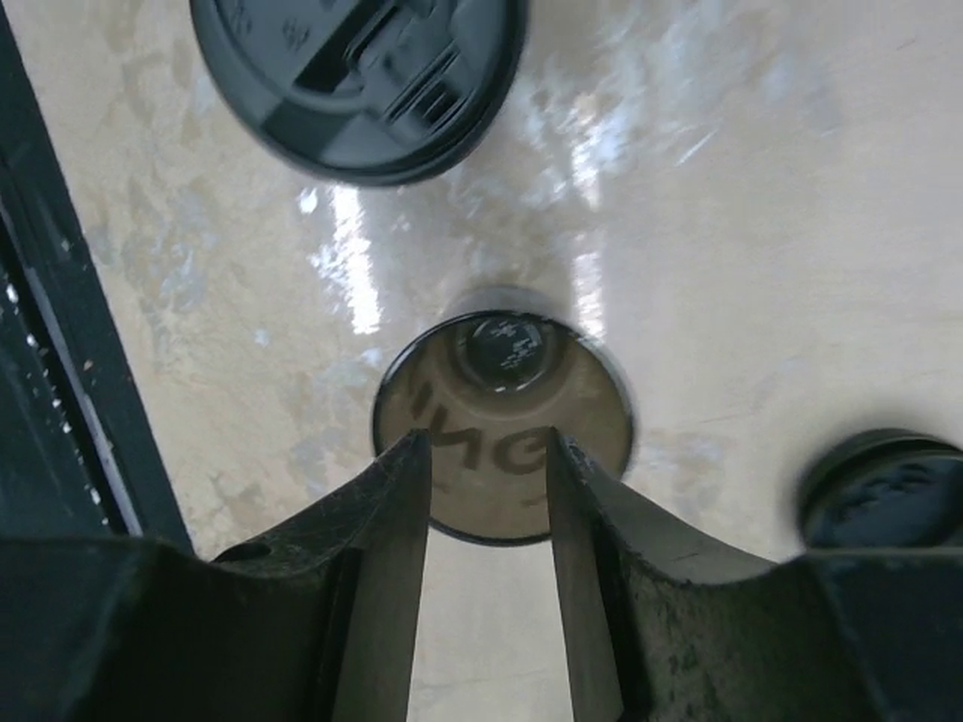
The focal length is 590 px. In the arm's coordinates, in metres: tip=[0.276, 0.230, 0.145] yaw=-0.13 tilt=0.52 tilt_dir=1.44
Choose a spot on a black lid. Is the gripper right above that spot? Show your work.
Black lid: at (372, 91)
Where the gripper would land: (491, 304)
Offset right in the picture ≈ -0.030 m
Offset up in the picture ≈ 0.083 m
Picture right, in the arm's axes = (cos(yaw), sin(yaw)) = (cos(-0.13), sin(-0.13)) = (0.992, -0.130)
Picture up, in the arm's axes = (-sin(yaw), cos(yaw)) = (0.130, 0.992)
Move = offset right · picture right + offset up · picture up = -0.030 · (0.992, -0.130) + 0.083 · (0.130, 0.992) = (-0.019, 0.086) m
Target = tip + move = (0.276, 0.230) + (-0.019, 0.086) = (0.257, 0.316) m
Distance to move = √((-0.019)² + 0.086²) = 0.088 m
Lined up (within 0.02 m)? 0.088 ≥ 0.02, so no
